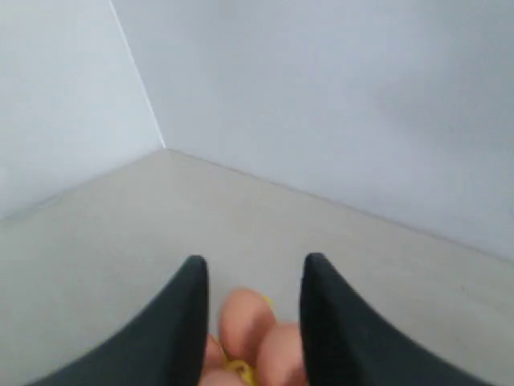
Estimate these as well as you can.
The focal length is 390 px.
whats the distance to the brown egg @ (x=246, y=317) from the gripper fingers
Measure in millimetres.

160

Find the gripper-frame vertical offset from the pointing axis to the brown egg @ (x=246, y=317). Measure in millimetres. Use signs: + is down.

110

